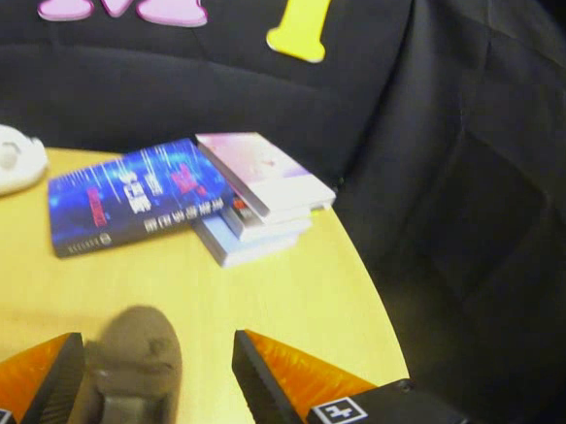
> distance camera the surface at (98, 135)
The camera is 63.5cm from the surface at (98, 135).
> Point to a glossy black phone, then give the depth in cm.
I don't see a glossy black phone.
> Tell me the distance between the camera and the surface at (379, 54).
Roughly 77.4cm from the viewpoint.
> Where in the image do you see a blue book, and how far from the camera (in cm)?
(136, 194), 41.8cm
